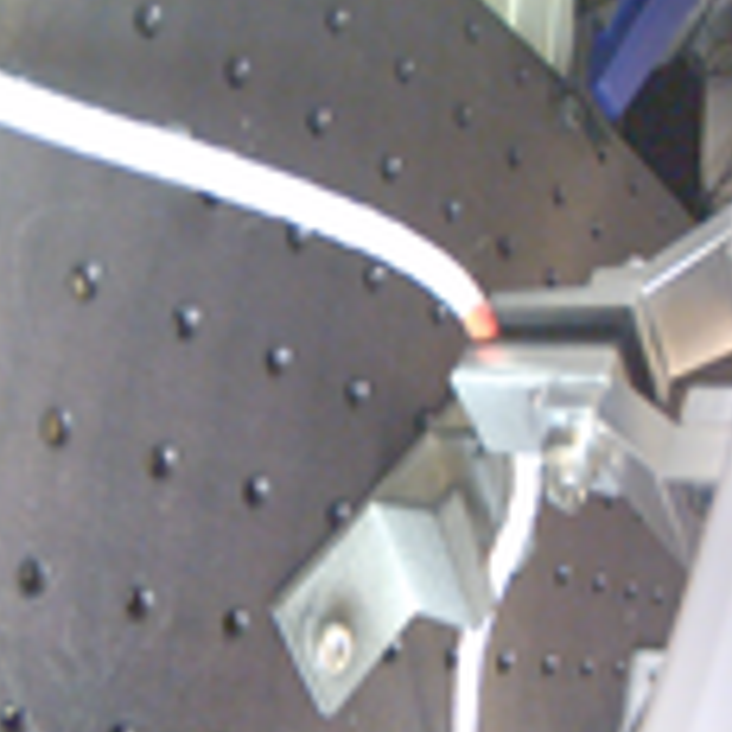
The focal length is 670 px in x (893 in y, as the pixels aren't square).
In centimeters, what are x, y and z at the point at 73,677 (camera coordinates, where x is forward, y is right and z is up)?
(12.9, -6.3, -5.1)

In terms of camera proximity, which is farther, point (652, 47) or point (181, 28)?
point (652, 47)

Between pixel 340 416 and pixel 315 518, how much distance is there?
2.1cm

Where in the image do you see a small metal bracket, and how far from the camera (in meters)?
[391, 569], 0.178 meters

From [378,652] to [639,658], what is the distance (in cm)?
14.5

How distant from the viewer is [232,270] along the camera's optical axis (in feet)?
0.512

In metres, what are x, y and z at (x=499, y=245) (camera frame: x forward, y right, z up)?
(0.218, 0.044, 0.030)

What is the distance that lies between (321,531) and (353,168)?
73 millimetres

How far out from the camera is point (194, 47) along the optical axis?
15.1 cm

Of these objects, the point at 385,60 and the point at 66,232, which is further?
the point at 385,60

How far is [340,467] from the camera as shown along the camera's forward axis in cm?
17.3

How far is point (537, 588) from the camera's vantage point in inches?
8.67

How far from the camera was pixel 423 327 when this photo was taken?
192 mm

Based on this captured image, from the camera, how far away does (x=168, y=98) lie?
14.7cm

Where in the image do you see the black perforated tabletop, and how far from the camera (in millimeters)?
[136,442], 141 millimeters

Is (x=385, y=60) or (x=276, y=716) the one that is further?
(x=385, y=60)

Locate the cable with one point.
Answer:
(200, 162)

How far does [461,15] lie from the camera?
206mm

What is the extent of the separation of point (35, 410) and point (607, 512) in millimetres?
205

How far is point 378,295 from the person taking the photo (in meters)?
0.182
